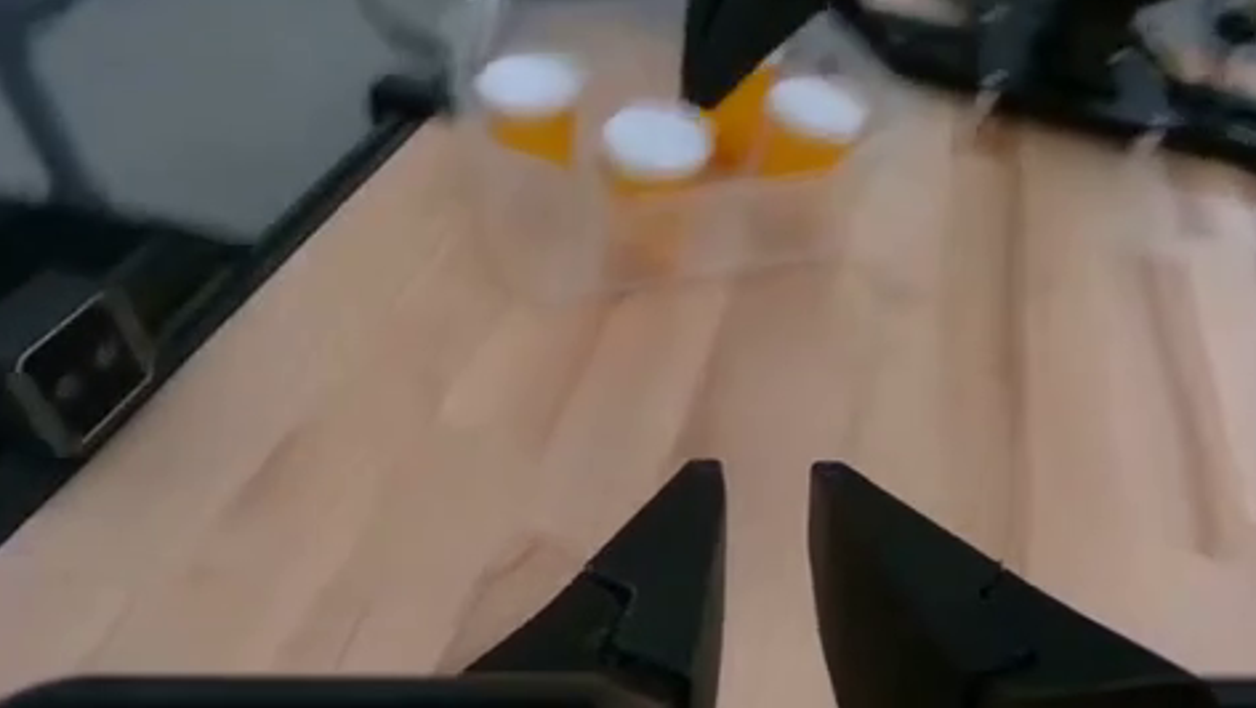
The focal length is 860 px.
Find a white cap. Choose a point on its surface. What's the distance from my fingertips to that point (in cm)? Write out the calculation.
Where the fingertips would meet: pixel (776, 493), depth ≈ 10.9 cm
White cap: pixel (525, 83), depth ≈ 38.1 cm
Forward = object depth − fingertip depth = 38.1 − 10.9 = 27.2 cm
Right of the fingertips ≈ -8.5 cm
Down from the fingertips ≈ -13.7 cm
Distance = √(forward² + right² + down²) = √(27.2² + (-8.5)² + (-13.7)²) = 31.6 cm
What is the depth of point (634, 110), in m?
0.370
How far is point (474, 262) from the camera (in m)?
0.397
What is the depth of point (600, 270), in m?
0.382
